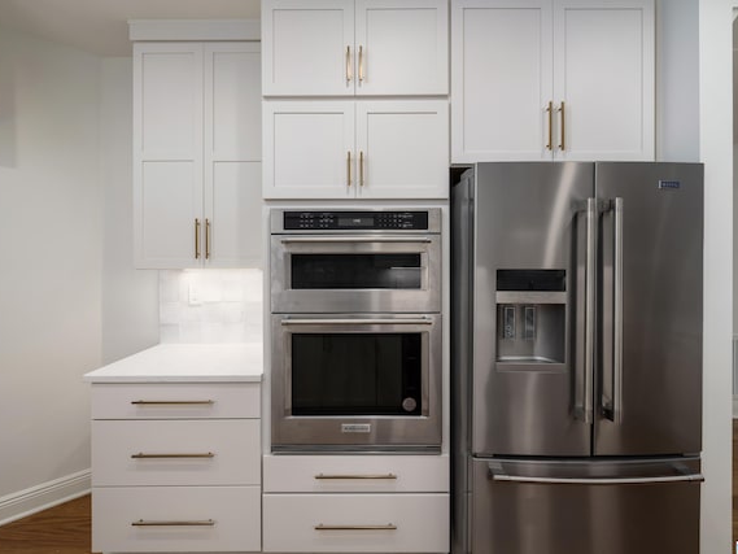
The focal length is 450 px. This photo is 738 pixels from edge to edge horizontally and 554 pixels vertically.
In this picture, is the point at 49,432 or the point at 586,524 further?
the point at 49,432

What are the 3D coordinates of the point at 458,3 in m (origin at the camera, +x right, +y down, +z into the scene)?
(0.38, -1.18, 1.95)

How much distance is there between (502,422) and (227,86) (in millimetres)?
2041

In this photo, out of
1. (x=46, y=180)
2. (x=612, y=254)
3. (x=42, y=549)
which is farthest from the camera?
(x=46, y=180)

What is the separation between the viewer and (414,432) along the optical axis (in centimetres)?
191

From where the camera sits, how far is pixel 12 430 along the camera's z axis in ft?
7.80

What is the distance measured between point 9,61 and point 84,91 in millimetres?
363

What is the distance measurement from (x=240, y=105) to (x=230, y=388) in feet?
4.63

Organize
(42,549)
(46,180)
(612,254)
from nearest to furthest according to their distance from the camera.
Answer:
1. (612,254)
2. (42,549)
3. (46,180)

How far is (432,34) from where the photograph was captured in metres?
1.94

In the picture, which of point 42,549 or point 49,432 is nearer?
point 42,549

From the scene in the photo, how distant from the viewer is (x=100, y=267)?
106 inches

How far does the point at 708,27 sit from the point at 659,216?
82cm

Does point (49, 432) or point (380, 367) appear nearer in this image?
point (380, 367)

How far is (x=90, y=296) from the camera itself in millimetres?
2667

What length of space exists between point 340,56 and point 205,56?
31.5 inches

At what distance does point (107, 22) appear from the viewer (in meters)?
2.29

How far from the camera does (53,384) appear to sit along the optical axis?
254cm

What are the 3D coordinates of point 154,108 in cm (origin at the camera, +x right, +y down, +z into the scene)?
(-109, -85, 224)

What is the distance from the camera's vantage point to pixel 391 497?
1.92m

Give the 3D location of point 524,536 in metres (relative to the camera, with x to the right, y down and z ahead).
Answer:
(0.59, 0.98, 1.72)

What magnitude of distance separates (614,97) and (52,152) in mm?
2927

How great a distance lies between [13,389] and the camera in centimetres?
239
